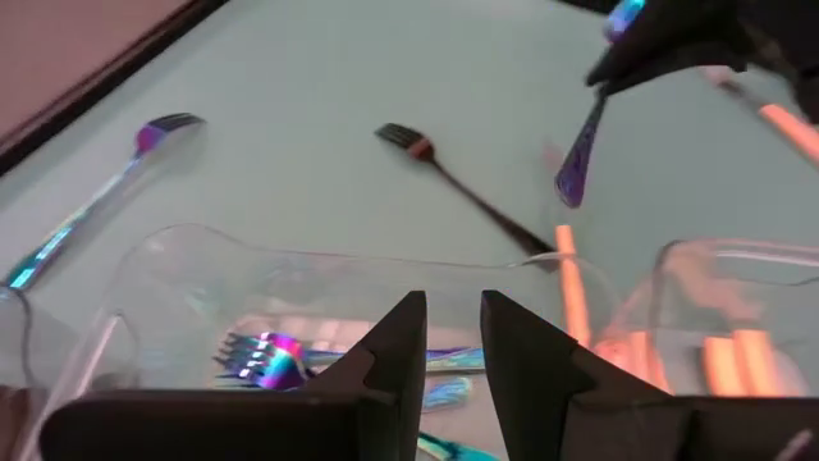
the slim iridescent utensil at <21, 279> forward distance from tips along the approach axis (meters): 0.18
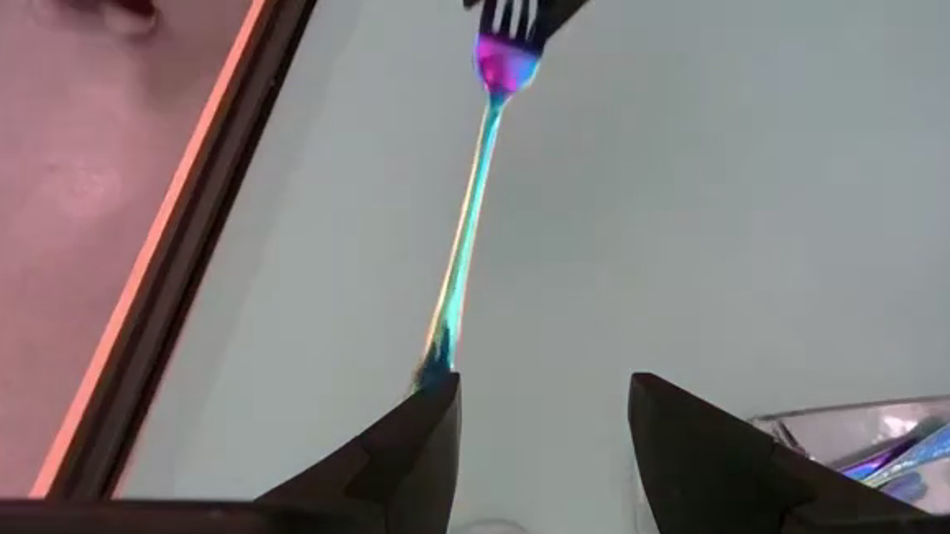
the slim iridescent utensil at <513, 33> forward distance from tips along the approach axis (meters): 0.12
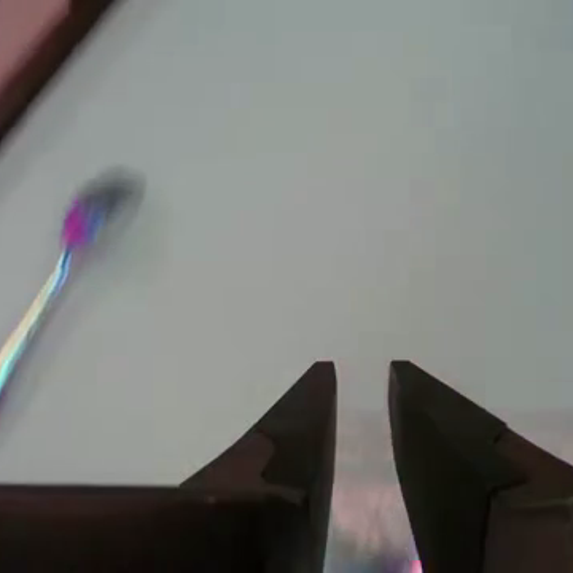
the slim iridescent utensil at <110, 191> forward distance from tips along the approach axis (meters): 0.22
